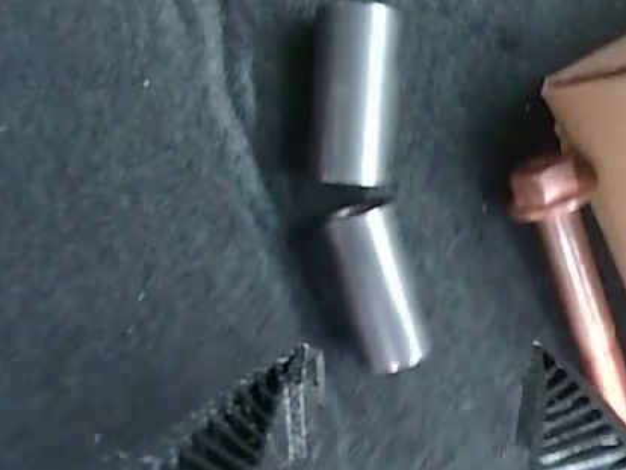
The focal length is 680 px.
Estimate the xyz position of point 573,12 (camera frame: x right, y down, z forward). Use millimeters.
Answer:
(66, -57, 174)

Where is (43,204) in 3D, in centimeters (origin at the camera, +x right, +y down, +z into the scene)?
(-5.9, -0.7, 15.5)

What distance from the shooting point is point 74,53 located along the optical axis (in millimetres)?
153

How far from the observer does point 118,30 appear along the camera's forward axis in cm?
15.4

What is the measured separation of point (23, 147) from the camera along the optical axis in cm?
15.3

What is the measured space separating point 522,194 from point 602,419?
0.075 meters

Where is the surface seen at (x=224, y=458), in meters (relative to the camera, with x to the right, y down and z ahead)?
(-0.013, 0.033, 0.102)

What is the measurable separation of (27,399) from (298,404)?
7.2 cm

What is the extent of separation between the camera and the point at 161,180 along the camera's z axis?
159mm

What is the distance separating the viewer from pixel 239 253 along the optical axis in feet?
0.537

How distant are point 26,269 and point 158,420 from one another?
1.81 inches

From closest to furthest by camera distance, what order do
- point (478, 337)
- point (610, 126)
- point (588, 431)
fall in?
point (588, 431)
point (610, 126)
point (478, 337)

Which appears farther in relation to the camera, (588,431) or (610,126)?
(610,126)

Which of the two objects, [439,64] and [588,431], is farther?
[439,64]

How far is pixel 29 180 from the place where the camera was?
0.154 metres

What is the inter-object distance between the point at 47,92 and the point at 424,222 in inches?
3.59

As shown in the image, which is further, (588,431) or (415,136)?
(415,136)

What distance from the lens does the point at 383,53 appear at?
0.155 meters

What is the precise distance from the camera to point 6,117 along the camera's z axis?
0.152 meters

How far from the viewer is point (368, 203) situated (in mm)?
168

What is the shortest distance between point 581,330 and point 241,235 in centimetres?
9.1

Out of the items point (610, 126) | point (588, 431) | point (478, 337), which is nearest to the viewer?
point (588, 431)

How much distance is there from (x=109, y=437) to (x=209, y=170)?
67 mm
